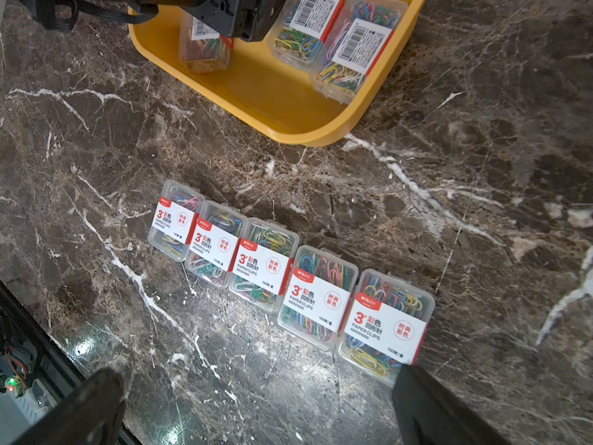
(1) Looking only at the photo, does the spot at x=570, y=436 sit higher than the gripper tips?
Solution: no
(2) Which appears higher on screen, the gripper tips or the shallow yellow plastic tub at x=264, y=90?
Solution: the shallow yellow plastic tub at x=264, y=90
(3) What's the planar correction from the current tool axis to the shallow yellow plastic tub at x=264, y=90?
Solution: right by 0.1 in; up by 2.6 in
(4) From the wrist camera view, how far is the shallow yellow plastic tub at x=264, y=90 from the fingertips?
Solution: 9.6 in
